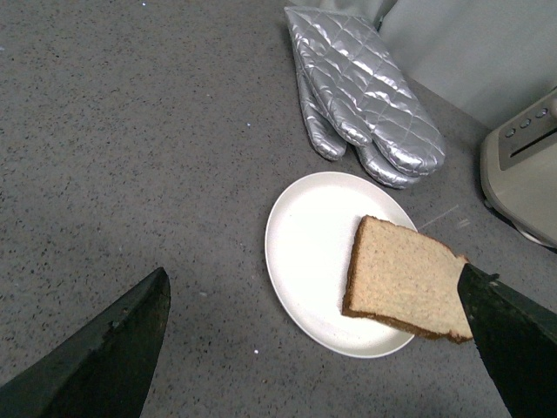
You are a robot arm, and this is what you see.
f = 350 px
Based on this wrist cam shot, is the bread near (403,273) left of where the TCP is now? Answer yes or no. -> No.
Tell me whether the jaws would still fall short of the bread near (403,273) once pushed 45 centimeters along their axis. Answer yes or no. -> No.
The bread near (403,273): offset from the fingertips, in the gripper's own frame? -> 11.6 centimeters to the right; 15.9 centimeters down; 19.3 centimeters forward.
